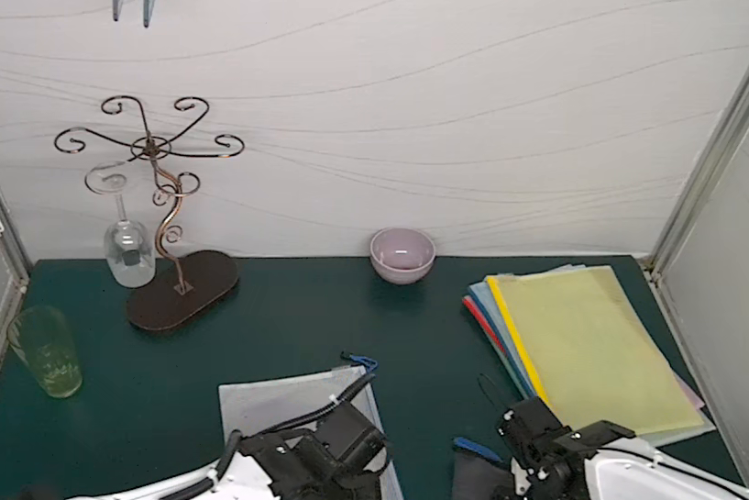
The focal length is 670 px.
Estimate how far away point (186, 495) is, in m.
0.52
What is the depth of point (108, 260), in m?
0.96
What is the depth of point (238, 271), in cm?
120.7
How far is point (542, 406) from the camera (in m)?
0.76
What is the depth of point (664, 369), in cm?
108.5
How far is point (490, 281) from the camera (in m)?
1.19
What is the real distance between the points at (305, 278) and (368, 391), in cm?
27.8
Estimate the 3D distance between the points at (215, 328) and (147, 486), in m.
0.65
